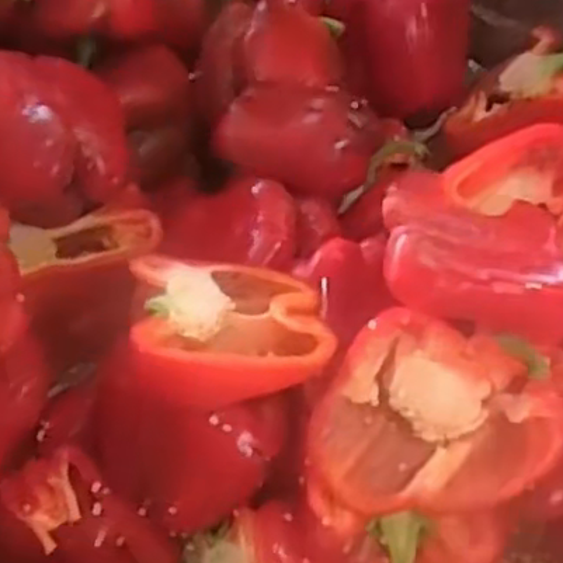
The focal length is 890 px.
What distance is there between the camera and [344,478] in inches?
17.64

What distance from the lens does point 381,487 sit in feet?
1.469

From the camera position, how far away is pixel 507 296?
16.71 inches

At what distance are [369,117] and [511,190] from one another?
0.113m

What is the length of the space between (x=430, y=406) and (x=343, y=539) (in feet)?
0.262

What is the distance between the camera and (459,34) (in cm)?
69.8

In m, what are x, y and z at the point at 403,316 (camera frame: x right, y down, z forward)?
(0.059, 0.017, 0.430)

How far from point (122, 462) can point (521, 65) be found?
0.419 meters

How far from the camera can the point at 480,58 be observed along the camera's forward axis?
2.496 feet

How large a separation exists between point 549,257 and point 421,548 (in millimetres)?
161

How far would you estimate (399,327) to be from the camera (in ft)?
1.428

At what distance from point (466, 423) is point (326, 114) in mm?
214

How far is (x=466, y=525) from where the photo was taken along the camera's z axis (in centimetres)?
44.2

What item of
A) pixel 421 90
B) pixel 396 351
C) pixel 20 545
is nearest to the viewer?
pixel 396 351

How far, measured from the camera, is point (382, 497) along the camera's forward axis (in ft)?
1.464

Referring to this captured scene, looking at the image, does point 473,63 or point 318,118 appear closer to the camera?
point 318,118

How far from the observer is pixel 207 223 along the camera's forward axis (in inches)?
21.39

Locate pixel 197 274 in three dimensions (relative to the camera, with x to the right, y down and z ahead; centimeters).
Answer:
(-4.4, -0.4, 46.1)

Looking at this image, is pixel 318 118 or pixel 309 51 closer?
pixel 318 118

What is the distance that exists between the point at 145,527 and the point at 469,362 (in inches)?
8.68

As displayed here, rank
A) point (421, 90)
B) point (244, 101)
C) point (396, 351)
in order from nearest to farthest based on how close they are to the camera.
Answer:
1. point (396, 351)
2. point (244, 101)
3. point (421, 90)

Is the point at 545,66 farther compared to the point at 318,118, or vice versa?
the point at 545,66

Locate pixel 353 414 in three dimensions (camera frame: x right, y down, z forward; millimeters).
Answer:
(36, 68, 455)
